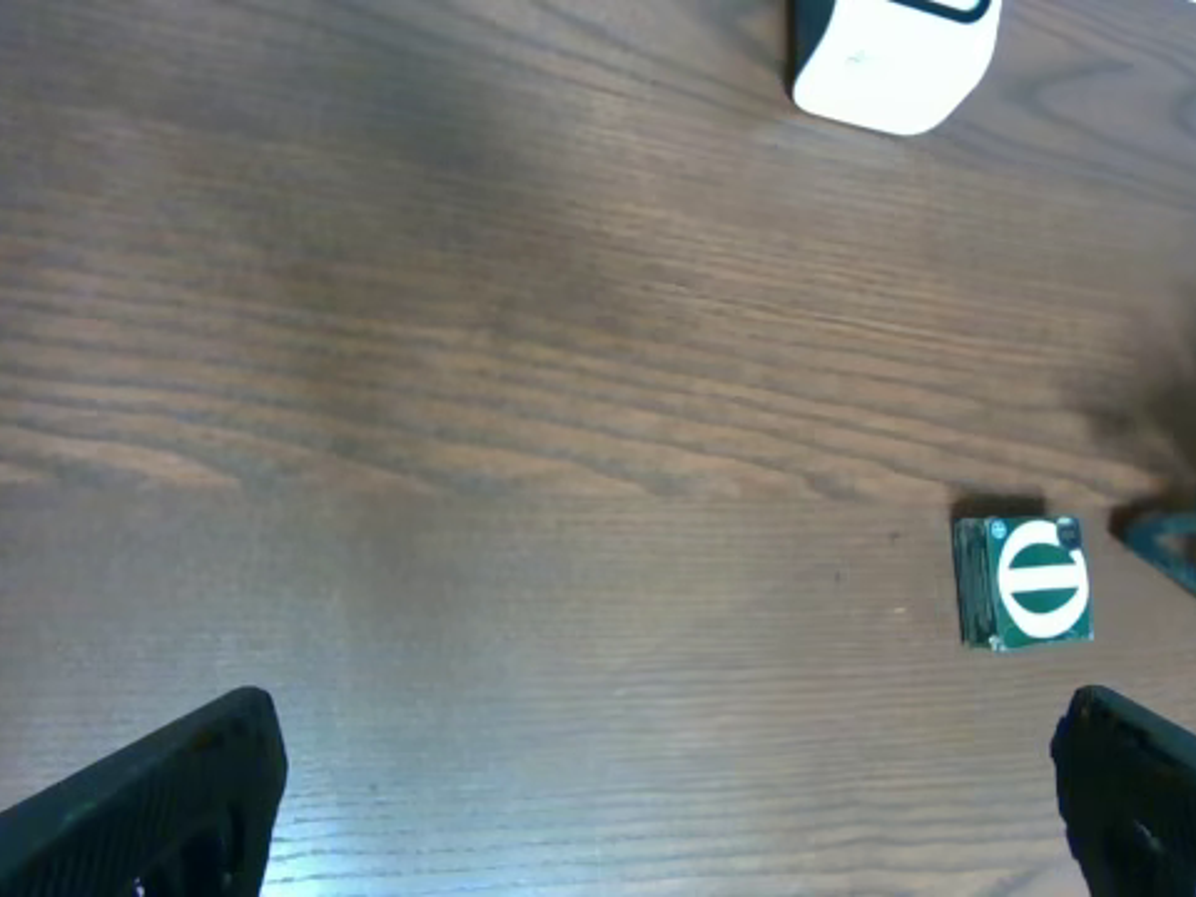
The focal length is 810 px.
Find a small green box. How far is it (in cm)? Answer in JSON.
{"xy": [1017, 551], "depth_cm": 38.7}
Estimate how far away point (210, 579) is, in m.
0.29
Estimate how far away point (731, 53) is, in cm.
40.9
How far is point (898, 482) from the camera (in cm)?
40.2
